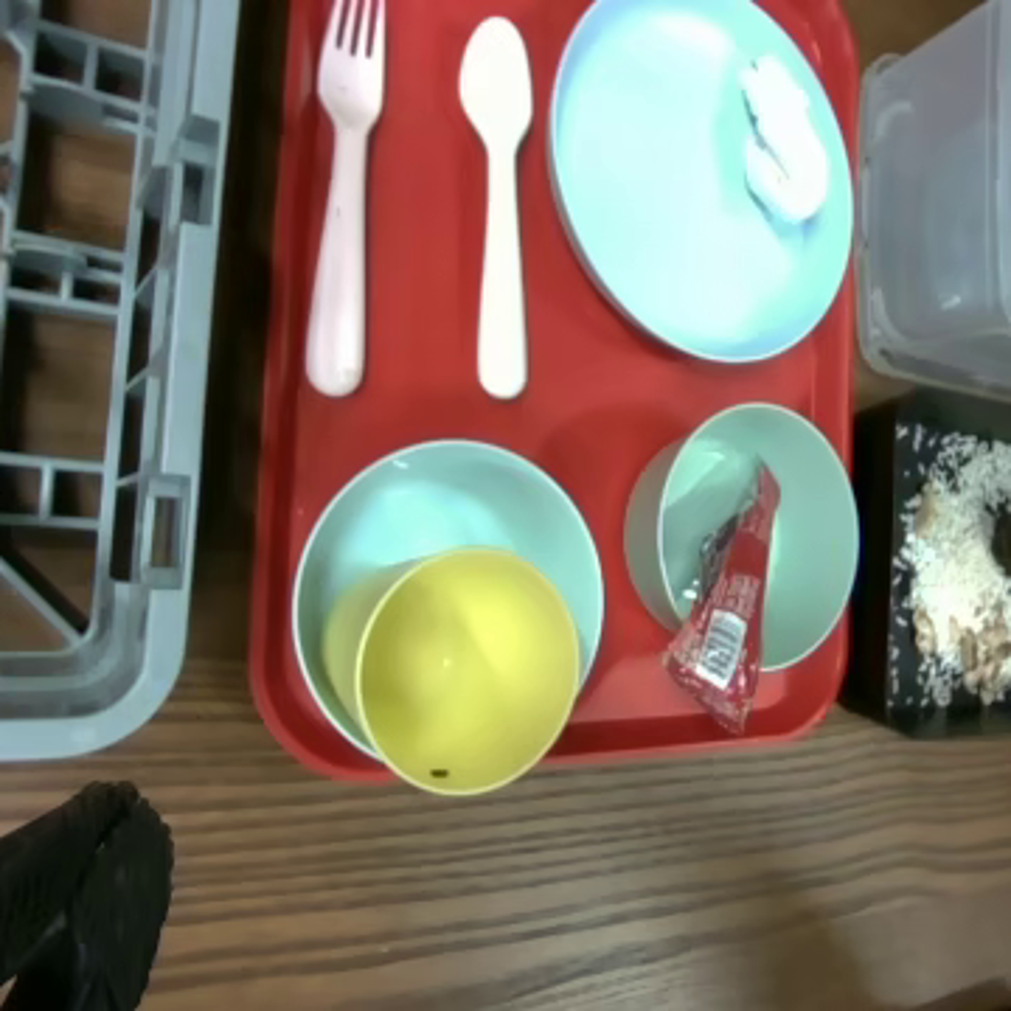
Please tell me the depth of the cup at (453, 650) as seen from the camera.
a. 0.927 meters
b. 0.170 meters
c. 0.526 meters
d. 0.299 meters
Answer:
d
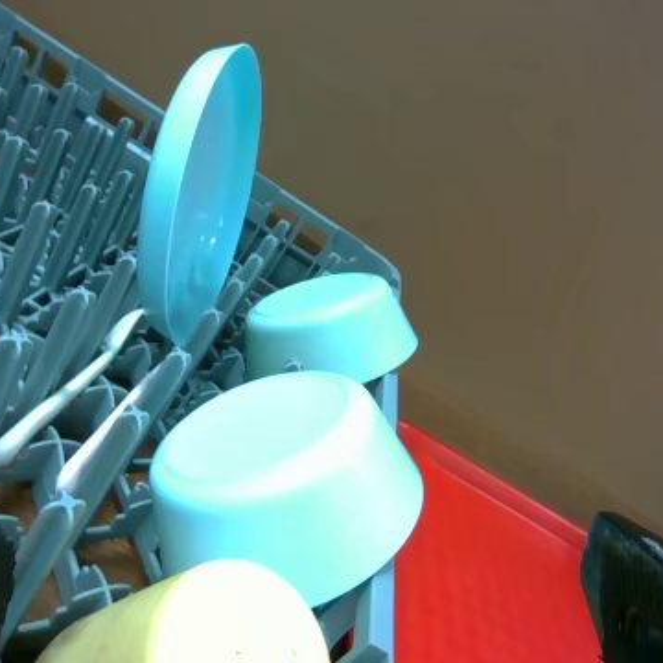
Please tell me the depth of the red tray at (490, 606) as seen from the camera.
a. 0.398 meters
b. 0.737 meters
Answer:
a
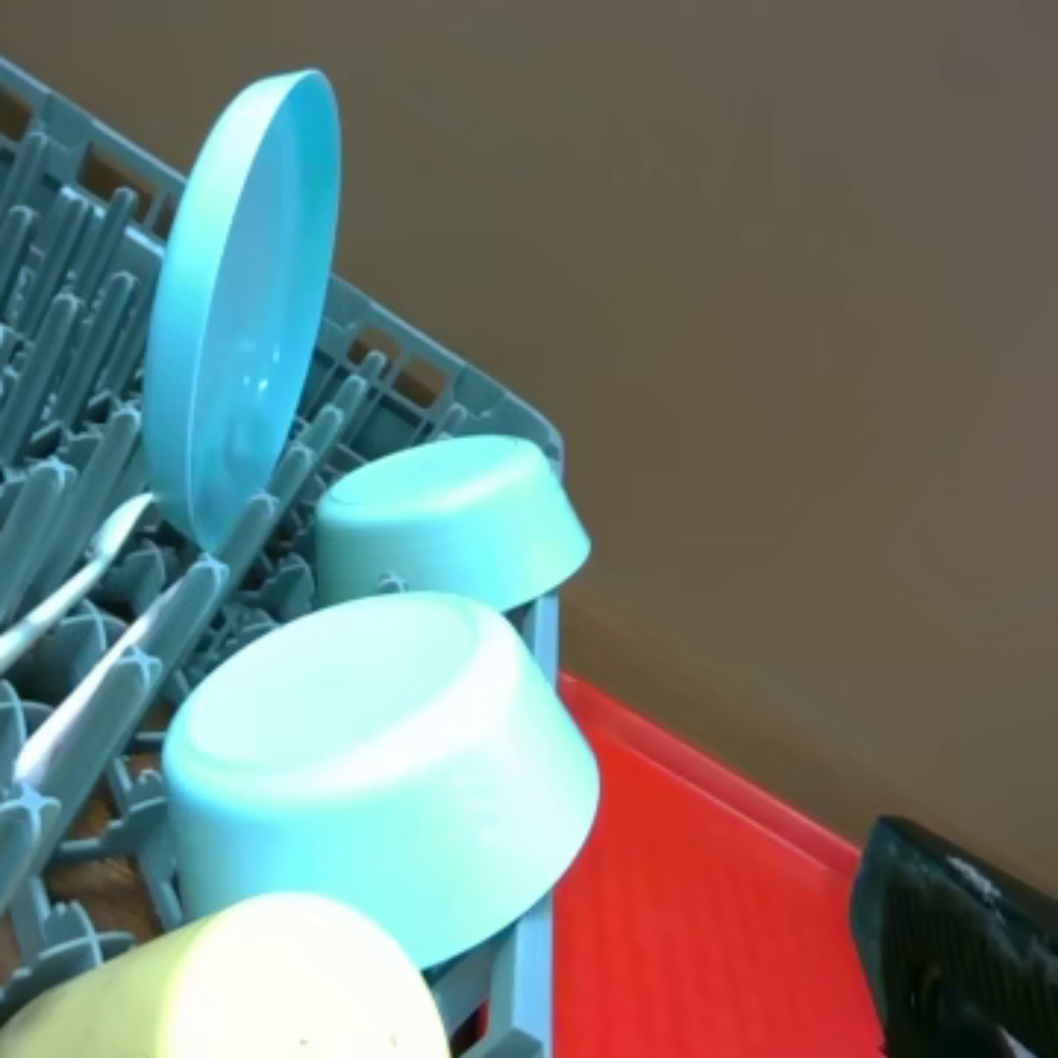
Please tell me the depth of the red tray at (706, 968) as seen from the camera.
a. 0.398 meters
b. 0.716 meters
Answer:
a
